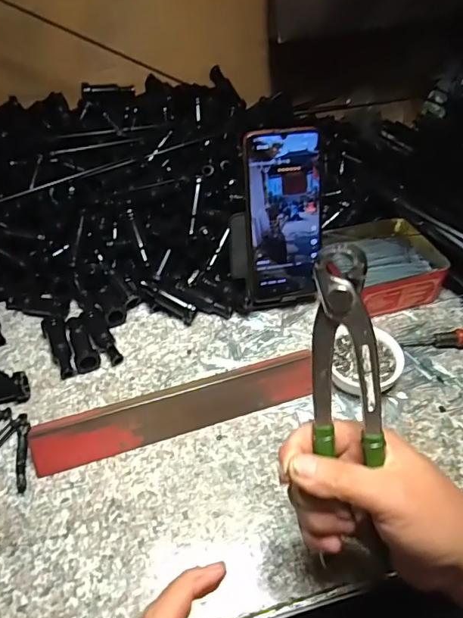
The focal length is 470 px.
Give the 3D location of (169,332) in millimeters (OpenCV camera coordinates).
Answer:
(-64, 24, 489)

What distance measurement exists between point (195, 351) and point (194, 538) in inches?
7.02

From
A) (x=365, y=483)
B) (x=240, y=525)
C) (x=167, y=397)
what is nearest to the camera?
(x=365, y=483)

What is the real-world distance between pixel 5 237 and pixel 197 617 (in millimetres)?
426

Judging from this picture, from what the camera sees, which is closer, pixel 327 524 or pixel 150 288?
pixel 327 524

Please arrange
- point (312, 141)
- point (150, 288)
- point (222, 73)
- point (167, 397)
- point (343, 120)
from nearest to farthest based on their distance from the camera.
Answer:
1. point (167, 397)
2. point (312, 141)
3. point (150, 288)
4. point (222, 73)
5. point (343, 120)

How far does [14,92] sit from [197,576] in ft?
2.001

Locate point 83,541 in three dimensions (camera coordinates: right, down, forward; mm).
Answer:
(-109, 170, 343)

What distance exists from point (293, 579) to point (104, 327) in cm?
28.3

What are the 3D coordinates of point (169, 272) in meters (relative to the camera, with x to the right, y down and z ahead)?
(-0.069, -0.040, 0.516)

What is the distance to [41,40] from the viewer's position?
579 millimetres

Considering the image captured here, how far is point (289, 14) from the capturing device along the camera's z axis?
550 millimetres

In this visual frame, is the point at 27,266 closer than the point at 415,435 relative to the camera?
No

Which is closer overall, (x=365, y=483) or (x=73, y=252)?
(x=365, y=483)

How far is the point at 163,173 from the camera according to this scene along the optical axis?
1.826 ft

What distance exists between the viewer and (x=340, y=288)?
0.237m

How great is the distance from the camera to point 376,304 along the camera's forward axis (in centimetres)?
48.5

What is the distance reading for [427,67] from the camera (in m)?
0.696

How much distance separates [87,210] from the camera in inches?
20.89

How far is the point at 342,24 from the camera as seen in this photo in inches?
21.47

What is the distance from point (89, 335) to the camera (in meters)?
0.467

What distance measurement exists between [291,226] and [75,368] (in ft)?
0.831

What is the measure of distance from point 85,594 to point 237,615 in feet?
0.344
